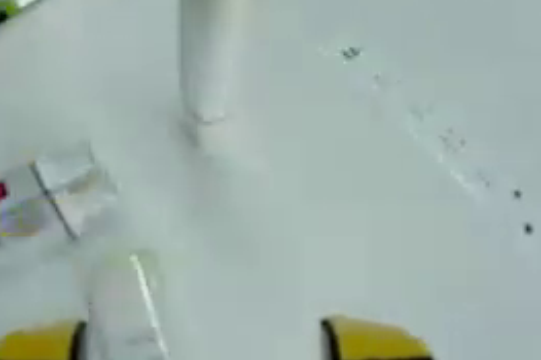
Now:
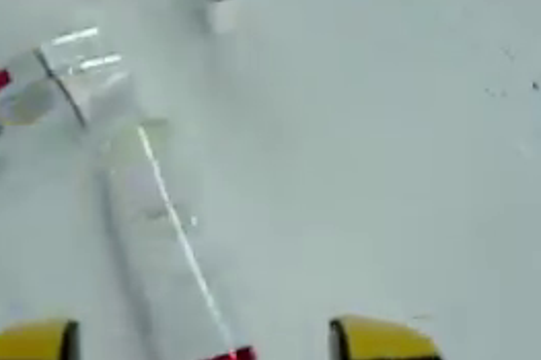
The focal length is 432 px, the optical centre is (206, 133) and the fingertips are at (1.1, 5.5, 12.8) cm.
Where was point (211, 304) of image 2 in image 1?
out of view
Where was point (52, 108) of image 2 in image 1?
[46, 225]
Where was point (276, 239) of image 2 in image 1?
[251, 358]
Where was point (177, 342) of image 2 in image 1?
out of view
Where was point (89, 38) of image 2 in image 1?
[83, 156]
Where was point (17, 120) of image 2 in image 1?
[13, 233]
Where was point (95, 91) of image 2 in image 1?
[88, 211]
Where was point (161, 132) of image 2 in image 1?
[149, 261]
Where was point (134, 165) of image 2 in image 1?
[123, 293]
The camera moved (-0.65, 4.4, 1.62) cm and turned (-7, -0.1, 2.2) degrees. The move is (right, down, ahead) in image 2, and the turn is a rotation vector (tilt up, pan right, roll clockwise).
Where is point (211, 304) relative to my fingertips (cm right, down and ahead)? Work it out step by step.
In image 1: out of view, so can't triangulate
Depth by eye ~ 17.0 cm
Right of the camera ~ 0.2 cm
Down from the camera ~ 7.1 cm
From the fingertips = (right, down, depth) - fingertips = (0.2, 7.1, 17.0) - (1.1, 5.5, 12.8) = (-0.9, 1.6, 4.2) cm
Would the fingertips close on that exact spot? no
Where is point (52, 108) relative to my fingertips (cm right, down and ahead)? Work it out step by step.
In image 1: (46, 225)
Lens distortion: too large to triangulate
Depth by eye ~ 22.8 cm
Right of the camera ~ -8.5 cm
Down from the camera ~ -1.4 cm
From the fingertips = (right, down, depth) - fingertips = (-8.5, -1.4, 22.8) - (1.1, 5.5, 12.8) = (-9.6, -6.9, 10.0) cm
Would the fingertips close on that exact spot? no
